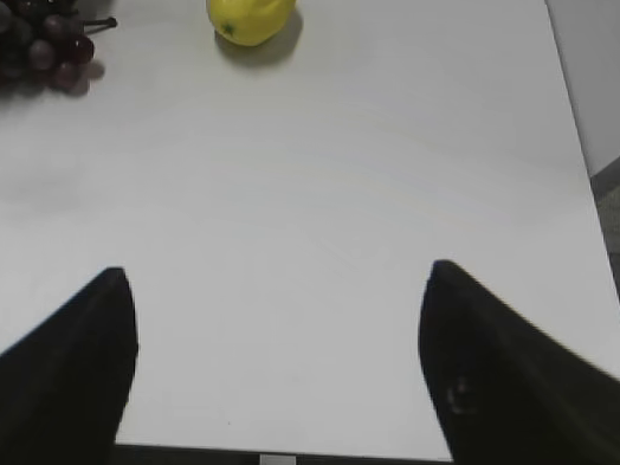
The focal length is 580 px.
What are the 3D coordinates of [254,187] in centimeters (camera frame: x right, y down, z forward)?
(-3.7, -3.0, 38.7)

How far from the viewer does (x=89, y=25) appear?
1.359 feet

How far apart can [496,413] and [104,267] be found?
29.9 cm

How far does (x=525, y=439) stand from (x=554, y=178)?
378 millimetres

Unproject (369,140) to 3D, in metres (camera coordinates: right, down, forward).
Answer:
(0.043, -0.067, 0.418)

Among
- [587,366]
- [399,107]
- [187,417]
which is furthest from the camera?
[399,107]

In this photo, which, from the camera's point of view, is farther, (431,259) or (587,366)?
(431,259)

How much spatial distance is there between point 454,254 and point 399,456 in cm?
12.9

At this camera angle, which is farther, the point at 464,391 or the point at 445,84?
the point at 445,84

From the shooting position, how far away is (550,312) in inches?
14.72

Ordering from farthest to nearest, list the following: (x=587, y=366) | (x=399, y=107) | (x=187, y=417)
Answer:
(x=399, y=107), (x=187, y=417), (x=587, y=366)

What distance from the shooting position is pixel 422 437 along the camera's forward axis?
0.329 meters

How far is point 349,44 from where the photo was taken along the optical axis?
0.460 meters

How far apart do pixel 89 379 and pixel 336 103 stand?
0.361 metres

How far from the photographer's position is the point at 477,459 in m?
0.099

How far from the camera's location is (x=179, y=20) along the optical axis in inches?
17.54

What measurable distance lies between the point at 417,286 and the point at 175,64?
0.238m

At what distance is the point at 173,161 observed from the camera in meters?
0.388

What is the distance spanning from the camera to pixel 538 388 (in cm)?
7.9

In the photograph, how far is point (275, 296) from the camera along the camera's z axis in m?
0.355

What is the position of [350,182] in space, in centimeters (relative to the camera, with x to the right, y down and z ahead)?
(2.8, -3.4, 39.9)

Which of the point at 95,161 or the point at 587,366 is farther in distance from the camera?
the point at 95,161

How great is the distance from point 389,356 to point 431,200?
115 mm
